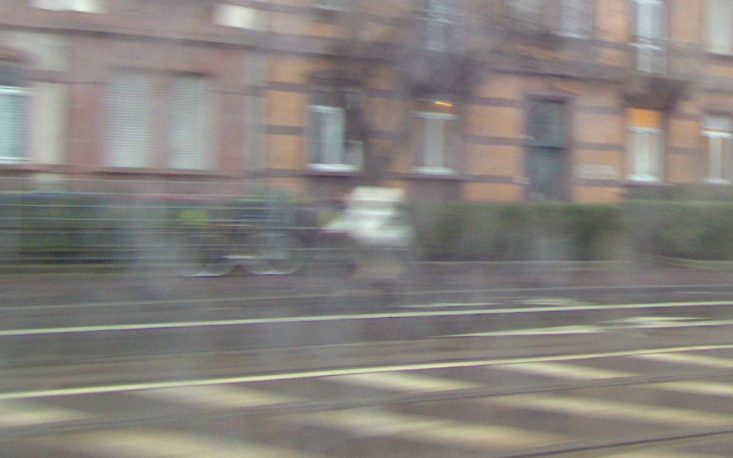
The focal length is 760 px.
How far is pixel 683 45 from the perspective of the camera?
801 inches

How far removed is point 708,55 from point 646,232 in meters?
7.41

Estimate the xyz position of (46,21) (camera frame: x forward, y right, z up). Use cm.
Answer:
(1701, -649, 417)

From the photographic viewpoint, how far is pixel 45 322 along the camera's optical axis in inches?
515

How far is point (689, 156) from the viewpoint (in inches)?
818

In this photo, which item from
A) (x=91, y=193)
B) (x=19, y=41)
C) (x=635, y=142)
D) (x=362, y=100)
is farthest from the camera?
(x=635, y=142)

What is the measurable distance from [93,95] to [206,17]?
2832 mm

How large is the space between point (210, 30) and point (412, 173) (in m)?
5.55

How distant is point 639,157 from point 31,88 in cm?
1499

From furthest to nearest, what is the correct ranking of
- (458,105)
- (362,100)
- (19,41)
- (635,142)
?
(635,142)
(458,105)
(19,41)
(362,100)

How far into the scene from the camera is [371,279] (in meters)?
10.5

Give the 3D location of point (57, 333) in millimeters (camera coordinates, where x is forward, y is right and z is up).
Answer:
(13135, -4759, -1557)

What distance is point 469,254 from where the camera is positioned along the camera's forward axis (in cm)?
1404

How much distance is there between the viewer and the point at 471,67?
1660cm

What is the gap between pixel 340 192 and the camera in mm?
15919

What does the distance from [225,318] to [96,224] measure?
249cm

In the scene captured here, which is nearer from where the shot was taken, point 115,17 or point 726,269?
point 726,269

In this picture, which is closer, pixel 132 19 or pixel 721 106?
pixel 132 19

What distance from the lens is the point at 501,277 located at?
11751 mm

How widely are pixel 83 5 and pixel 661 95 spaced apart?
14.6 m

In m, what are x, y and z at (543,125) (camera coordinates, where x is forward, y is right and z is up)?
(21.39, 5.11, 2.87)

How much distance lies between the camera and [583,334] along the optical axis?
567 inches

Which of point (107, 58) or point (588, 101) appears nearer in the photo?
point (107, 58)
